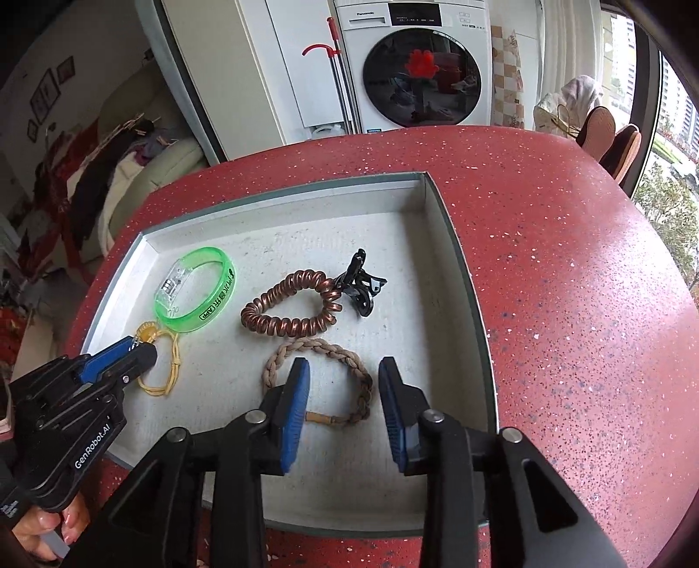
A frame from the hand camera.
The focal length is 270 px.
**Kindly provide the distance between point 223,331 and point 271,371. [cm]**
5 centimetres

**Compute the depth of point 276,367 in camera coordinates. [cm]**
14 centimetres

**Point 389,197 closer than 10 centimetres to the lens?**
no

